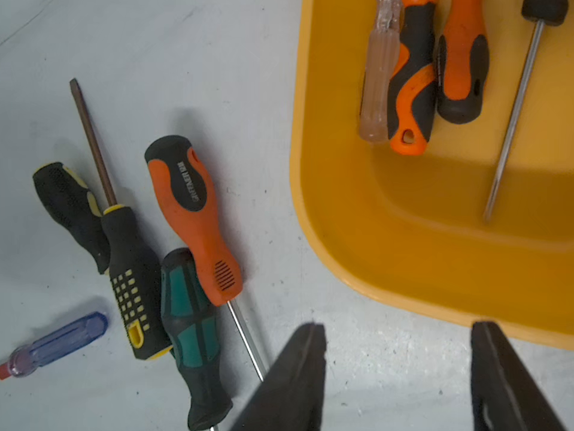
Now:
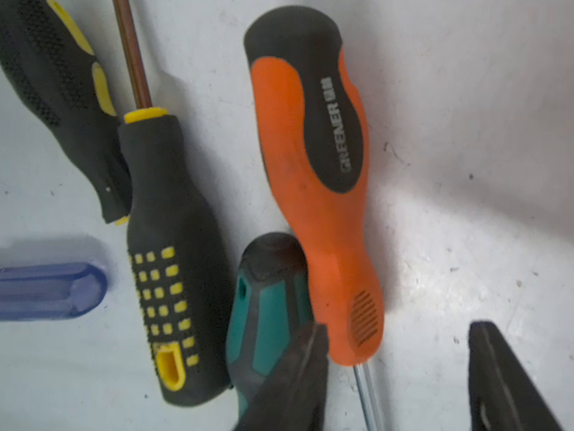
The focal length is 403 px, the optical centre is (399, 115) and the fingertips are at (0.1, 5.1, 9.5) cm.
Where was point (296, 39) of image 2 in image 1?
[166, 149]
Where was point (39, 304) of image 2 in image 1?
[70, 339]
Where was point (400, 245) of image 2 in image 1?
[244, 237]
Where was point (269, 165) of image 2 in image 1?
[163, 209]
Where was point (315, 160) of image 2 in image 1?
[179, 199]
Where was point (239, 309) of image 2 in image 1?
[163, 287]
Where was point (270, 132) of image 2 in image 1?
[159, 193]
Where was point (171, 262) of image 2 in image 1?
[130, 277]
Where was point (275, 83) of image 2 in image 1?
[157, 170]
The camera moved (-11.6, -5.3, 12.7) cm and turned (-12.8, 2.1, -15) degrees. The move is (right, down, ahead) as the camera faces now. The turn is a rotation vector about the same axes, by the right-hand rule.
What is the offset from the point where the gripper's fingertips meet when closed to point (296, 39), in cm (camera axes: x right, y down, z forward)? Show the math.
In image 1: (166, 149)
Lens distortion: small
Without the rotation = (166, 149) rotated by (12.8, -2.1, 15) degrees = (151, -7)
Disparity in x = 151 − 296 = -145 px
Pixels from centre = 151 − 399 = -248 px
Depth = (focal length × move right − pixels from centre × move ahead) / disparity = (403 × (-11.6) − (-248) × 12.7) / (-145) = (-4674.8 − (-3149.6)) / (-145) = -1525.2 / (-145) = 10.5 cm
Right of the camera ≈ -2.7 cm
Down from the camera ≈ -1.8 cm
Offset = (right, down, depth) − fingertips = (-2.7, -1.8, 10.5) − (0.1, 5.1, 9.5) = (-2.8, -6.9, 1.0) cm
Would the fingertips close on that exact spot? no
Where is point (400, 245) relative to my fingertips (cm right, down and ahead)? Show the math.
In image 1: (244, 237)
Lens distortion: small
Without the rotation = (244, 237) rotated by (12.8, -2.1, 15) degrees = (217, 101)
Disparity in x = 217 − 400 = -183 px
Pixels from centre = 217 − 399 = -182 px
Depth = (focal length × move right − pixels from centre × move ahead) / disparity = (403 × (-11.6) − (-182) × 12.7) / (-183) = (-4674.8 − (-2311.4)) / (-183) = -2363.4 / (-183) = 12.9 cm
Right of the camera ≈ 0.1 cm
Down from the camera ≈ 3.9 cm
Offset = (right, down, depth) − fingertips = (0.1, 3.9, 12.9) − (0.1, 5.1, 9.5) = (0.0, -1.2, 3.4) cm
Would the fingertips close on that exact spot? no
